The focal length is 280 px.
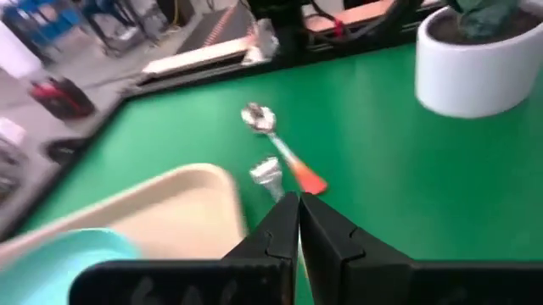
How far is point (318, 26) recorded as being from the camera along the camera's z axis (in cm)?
44.1

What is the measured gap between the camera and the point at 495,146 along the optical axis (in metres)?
0.23

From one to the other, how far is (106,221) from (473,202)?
0.37 metres

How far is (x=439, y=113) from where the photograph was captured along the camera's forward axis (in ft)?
0.92

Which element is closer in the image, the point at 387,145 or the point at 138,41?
the point at 387,145

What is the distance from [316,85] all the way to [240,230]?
240 mm

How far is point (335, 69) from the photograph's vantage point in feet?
1.30

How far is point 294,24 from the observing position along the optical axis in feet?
1.33

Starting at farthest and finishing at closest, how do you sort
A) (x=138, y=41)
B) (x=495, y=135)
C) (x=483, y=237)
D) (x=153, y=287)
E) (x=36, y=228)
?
(x=138, y=41)
(x=36, y=228)
(x=495, y=135)
(x=483, y=237)
(x=153, y=287)

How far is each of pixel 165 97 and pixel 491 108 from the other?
49.4cm

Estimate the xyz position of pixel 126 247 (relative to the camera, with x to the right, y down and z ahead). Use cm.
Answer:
(-13.5, 8.5, 24.9)

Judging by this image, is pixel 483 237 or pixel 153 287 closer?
pixel 153 287

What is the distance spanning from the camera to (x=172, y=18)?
3.99m

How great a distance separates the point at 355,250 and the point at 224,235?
215 mm

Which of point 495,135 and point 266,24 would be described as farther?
point 266,24

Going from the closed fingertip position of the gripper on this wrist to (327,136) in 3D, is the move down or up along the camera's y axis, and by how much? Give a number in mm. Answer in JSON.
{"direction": "up", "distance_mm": 40}

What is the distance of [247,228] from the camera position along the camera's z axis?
26.1cm

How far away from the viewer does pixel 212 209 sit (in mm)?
287

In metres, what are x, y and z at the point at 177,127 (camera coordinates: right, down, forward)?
(-0.151, -0.043, 0.431)

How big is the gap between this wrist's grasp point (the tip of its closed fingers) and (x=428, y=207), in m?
0.16

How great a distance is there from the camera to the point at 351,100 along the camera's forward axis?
339mm

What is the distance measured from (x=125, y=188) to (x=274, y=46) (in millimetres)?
307

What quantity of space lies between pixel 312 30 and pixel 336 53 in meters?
0.06

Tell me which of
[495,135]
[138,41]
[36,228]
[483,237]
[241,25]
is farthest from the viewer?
[138,41]

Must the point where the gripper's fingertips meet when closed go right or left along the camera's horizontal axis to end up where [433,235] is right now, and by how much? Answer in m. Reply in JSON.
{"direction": "right", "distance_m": 0.109}

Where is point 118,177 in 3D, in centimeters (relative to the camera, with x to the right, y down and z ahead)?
(-22.3, 3.2, 39.1)

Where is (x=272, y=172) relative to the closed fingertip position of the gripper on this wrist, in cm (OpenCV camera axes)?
(-1.1, -0.2, 16.9)
